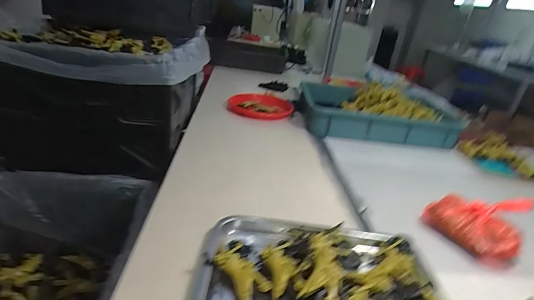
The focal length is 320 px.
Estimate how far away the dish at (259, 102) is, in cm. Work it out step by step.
Edge pixels: (226, 103), (294, 109)
Physical span ≈ 25.2 cm
Span in the image = √((294 − 226)² + (109 − 103)²) = 68 px
Depth = focal length × physical span ÷ span in the image = 320 × 25.2 ÷ 68 = 118.6 cm
